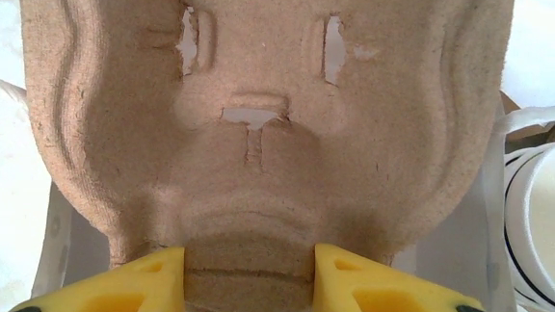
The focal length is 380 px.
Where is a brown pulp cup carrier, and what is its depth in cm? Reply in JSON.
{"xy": [266, 71], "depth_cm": 11.4}
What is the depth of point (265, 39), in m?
0.113
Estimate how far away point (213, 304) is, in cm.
9.0
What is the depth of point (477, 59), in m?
0.080
